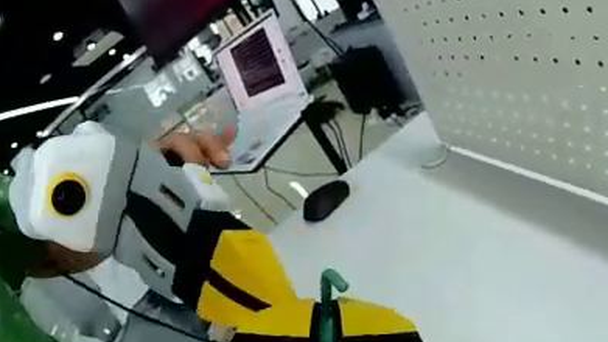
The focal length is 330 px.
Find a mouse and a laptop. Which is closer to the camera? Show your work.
Mouse: pixel (324, 198), depth ≈ 58.6 cm
Laptop: pixel (257, 66), depth ≈ 86.4 cm
Compare the depths: 58.6 < 86.4
Answer: mouse
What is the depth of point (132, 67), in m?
4.983
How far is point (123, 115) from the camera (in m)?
5.086
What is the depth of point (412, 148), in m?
0.614
